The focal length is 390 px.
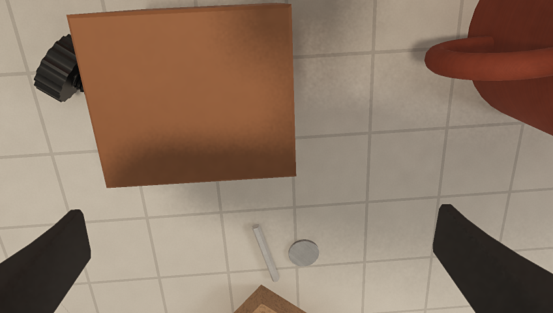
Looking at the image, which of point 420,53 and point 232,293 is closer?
point 420,53

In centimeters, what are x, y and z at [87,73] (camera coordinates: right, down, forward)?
(-5.4, -2.4, 11.1)

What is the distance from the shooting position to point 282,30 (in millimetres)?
109

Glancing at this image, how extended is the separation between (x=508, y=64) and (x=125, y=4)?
0.162 metres

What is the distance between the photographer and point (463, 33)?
19.3 cm

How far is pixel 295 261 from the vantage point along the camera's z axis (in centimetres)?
23.7

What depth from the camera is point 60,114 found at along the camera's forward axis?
7.79 inches

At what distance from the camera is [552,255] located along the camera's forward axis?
0.248 m

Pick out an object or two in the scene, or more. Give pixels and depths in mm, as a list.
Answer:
- bolt (59, 71): 163 mm
- coin (303, 252): 235 mm
- block (189, 92): 114 mm

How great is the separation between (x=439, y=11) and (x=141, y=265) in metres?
0.217

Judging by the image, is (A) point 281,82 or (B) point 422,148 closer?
(A) point 281,82

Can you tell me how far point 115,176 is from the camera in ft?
0.404

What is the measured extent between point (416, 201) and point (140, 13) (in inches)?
7.22

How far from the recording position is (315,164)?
0.216 metres

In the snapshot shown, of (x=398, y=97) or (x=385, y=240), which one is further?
(x=385, y=240)

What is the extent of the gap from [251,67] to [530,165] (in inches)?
7.56

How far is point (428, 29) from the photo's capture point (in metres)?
0.192

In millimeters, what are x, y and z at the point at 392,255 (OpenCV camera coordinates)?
(72, 62, 242)
